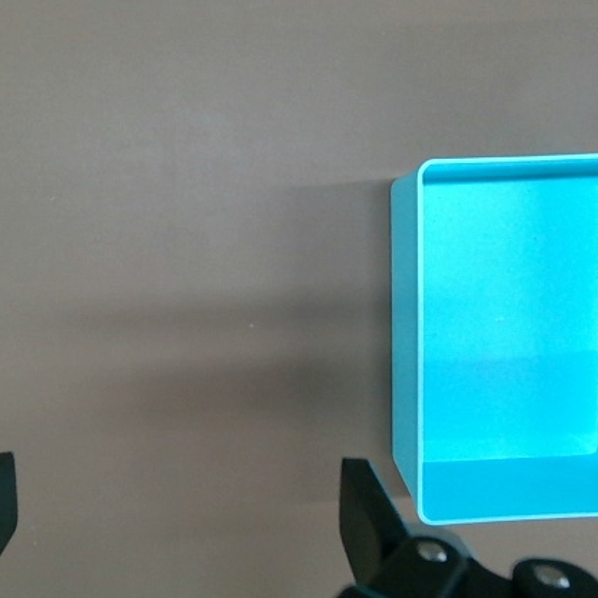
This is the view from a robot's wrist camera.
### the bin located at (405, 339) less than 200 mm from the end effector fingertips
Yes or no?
no

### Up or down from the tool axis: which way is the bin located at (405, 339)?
down

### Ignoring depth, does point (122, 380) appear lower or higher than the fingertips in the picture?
higher

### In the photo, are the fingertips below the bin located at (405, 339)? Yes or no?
yes

